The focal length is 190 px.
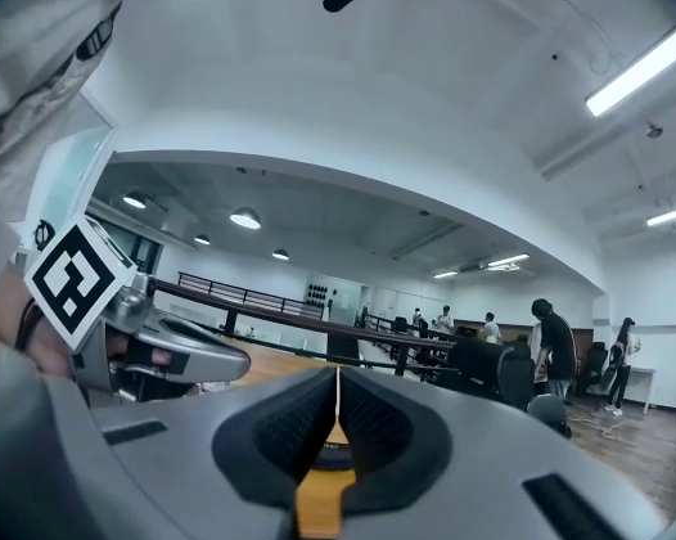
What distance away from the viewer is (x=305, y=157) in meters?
1.385

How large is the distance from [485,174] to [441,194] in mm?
678

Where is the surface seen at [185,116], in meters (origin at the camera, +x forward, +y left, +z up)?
(1.358, 1.558, 1.582)

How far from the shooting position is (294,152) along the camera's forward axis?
4.546ft

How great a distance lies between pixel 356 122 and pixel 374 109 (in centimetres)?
27.1

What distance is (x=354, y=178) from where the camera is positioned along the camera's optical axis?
1462 millimetres

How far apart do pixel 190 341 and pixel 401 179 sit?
1643 millimetres

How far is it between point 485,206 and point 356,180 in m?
1.196

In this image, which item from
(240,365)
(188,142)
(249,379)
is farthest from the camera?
(188,142)

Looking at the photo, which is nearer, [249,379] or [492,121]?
[249,379]

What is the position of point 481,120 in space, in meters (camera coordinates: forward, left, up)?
(1.605, -1.665, 1.748)

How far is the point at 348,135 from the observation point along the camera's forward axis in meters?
1.441

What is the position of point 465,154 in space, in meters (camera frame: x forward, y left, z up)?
(1.529, -1.251, 1.130)

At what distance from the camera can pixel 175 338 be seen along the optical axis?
100mm

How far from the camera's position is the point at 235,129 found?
1379 mm

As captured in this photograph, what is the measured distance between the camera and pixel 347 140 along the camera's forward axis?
56.44 inches

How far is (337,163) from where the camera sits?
139.7cm

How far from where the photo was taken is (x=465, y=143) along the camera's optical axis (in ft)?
5.084

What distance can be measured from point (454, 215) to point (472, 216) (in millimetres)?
160

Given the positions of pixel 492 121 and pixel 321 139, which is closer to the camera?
pixel 321 139

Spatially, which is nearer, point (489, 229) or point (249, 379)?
point (249, 379)

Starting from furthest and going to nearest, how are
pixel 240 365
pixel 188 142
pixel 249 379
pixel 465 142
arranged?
pixel 465 142
pixel 188 142
pixel 249 379
pixel 240 365

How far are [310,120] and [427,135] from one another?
1.083 meters
